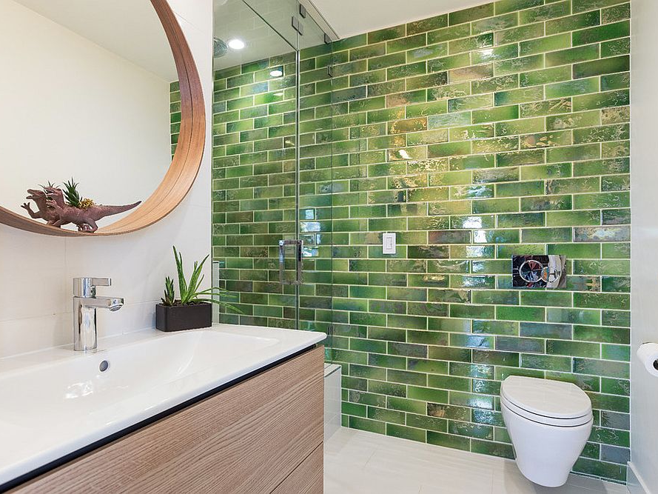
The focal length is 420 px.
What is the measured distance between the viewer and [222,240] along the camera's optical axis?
1848 millimetres

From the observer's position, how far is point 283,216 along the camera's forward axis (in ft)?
7.56

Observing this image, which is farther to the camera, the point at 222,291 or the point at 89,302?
the point at 222,291

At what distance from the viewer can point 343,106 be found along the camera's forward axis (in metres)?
2.74

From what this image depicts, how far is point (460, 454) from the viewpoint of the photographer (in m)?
2.36

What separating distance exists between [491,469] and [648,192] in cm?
155

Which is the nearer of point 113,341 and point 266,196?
point 113,341

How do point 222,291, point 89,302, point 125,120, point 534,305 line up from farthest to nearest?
point 534,305 → point 222,291 → point 125,120 → point 89,302

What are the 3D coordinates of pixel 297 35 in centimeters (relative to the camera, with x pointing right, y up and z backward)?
(-18, 122, -241)

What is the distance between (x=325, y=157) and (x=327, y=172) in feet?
0.33

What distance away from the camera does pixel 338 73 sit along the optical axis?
277 centimetres

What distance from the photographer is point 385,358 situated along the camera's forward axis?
8.51 ft

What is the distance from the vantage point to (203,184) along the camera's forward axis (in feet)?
5.43

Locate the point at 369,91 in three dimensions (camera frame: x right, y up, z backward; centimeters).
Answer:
(26, 99, -266)

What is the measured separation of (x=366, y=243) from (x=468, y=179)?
0.72 metres

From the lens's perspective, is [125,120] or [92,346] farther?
[125,120]

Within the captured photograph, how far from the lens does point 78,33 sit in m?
1.17

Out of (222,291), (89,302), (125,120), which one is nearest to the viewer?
(89,302)

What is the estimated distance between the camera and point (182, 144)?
150 cm

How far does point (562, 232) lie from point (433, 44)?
1.30 m

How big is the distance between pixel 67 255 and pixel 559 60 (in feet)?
7.98

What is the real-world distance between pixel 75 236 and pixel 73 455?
2.30 ft

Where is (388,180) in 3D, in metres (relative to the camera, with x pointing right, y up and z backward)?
(0.37, 0.41, -2.58)
